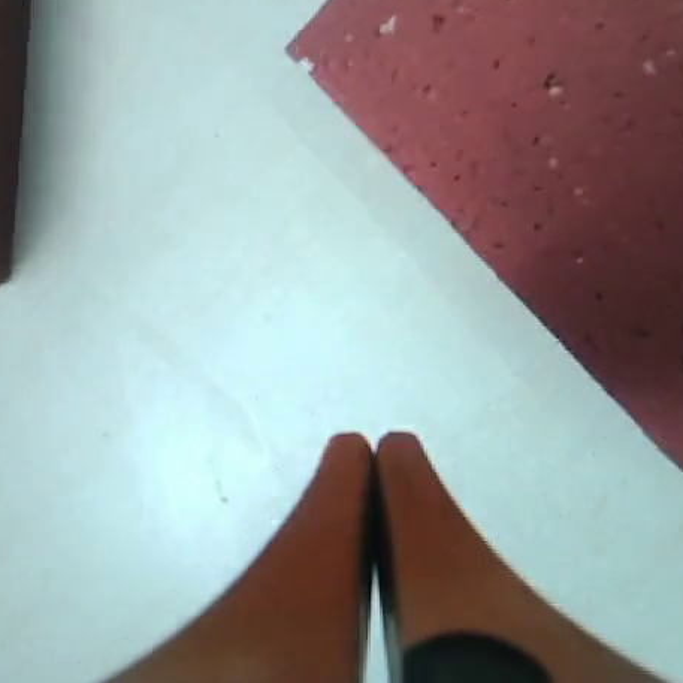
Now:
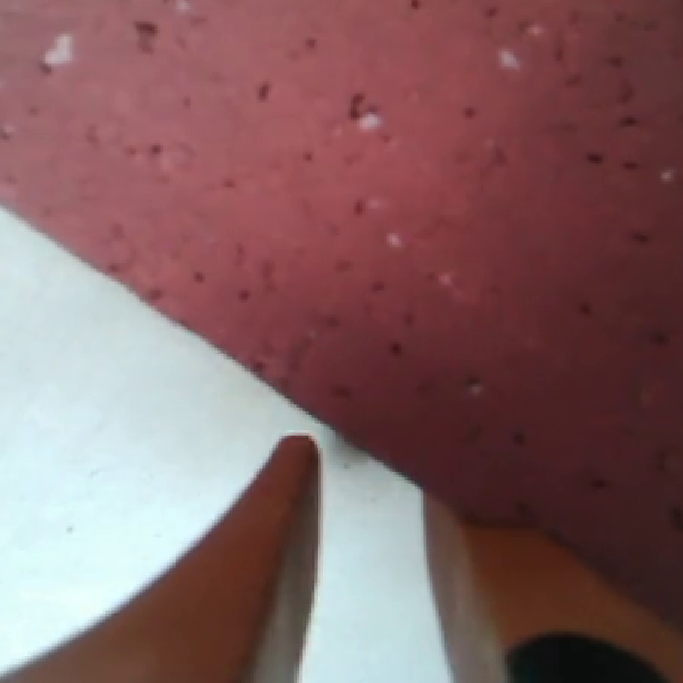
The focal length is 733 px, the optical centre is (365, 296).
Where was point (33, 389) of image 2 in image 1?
out of view
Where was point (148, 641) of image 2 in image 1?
on the gripper
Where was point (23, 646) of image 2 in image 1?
on the gripper
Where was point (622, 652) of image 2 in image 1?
on the gripper
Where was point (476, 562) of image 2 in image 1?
on the gripper
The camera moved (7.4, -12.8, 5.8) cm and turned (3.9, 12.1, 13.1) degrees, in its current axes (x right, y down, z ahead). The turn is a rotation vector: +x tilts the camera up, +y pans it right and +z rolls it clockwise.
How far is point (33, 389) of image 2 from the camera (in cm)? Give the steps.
Match in image 1: out of view, so can't triangulate
Depth ≈ 13.5 cm
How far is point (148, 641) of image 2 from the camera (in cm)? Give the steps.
Match in image 1: it moves with the camera, so can't triangulate
Depth ≈ 6.5 cm
